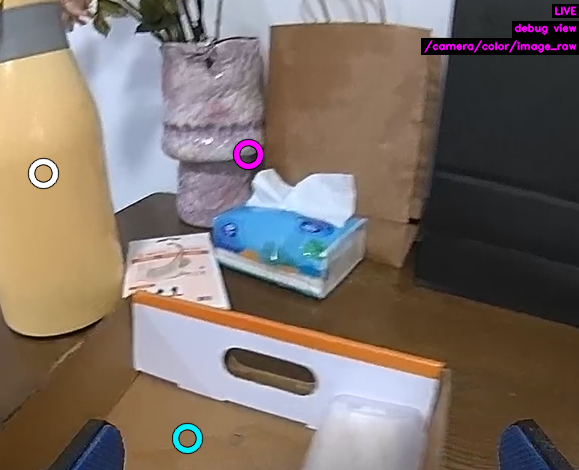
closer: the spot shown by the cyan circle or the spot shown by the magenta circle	The spot shown by the cyan circle
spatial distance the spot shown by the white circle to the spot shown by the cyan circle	0.232 metres
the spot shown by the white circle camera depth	0.324 metres
